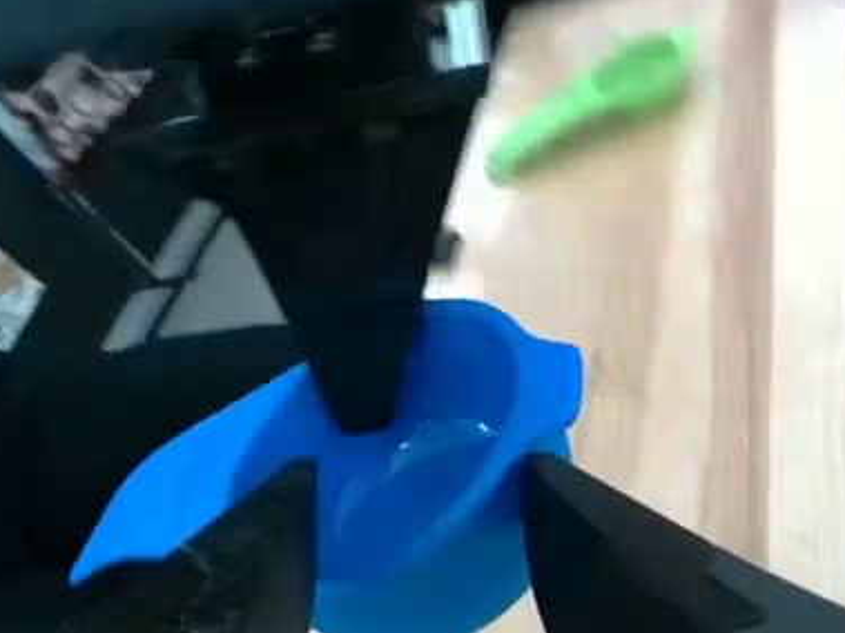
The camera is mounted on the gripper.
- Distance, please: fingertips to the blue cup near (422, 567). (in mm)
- 13 mm.
